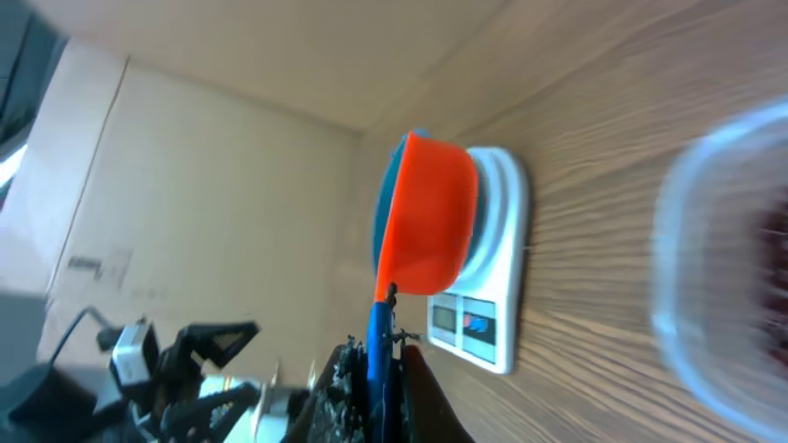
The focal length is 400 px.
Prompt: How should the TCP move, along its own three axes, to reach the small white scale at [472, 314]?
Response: Right 79mm, then down 181mm, then forward 253mm.

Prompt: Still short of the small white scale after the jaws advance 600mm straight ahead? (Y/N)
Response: N.

